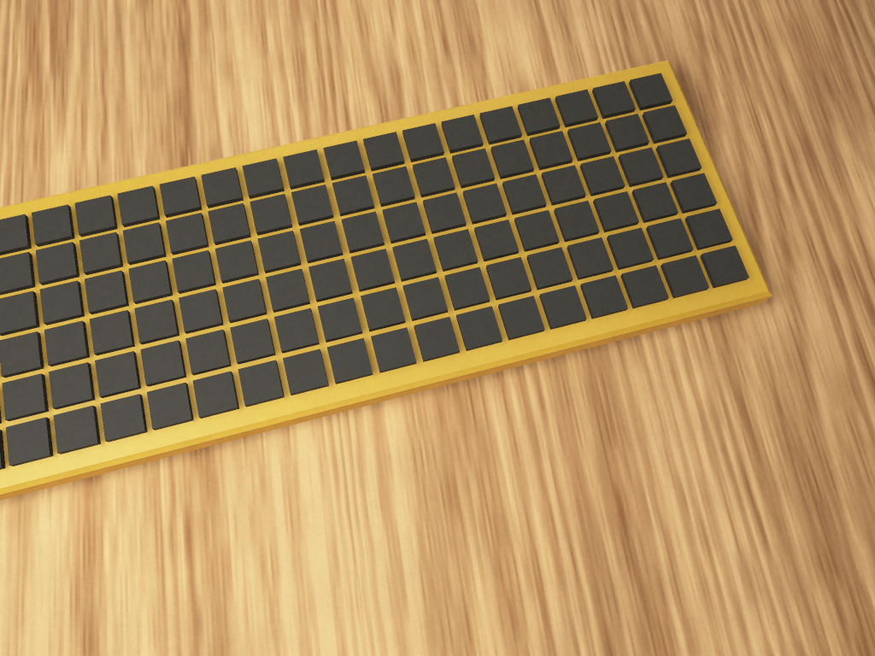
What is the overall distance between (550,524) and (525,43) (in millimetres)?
242

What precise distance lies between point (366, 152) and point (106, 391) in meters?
0.15

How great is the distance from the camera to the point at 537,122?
0.34 m

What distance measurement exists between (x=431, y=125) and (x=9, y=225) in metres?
0.20

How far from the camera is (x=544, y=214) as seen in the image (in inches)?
12.91

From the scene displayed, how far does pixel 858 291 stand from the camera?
0.34 m

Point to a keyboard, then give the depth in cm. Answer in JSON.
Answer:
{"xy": [355, 272], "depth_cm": 31.8}

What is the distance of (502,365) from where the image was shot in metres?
0.31

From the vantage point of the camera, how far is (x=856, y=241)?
345 millimetres

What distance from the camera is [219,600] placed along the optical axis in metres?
0.29

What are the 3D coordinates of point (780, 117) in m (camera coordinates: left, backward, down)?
(-0.174, -0.366, -0.107)

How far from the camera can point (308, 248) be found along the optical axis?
1.052 feet

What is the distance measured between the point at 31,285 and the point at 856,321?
0.37m

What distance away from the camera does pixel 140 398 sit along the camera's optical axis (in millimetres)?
299

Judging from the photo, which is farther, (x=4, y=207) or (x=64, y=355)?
(x=4, y=207)

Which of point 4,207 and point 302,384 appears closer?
point 302,384

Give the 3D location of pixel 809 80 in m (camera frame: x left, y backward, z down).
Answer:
(-0.192, -0.373, -0.128)

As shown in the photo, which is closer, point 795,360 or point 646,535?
point 646,535
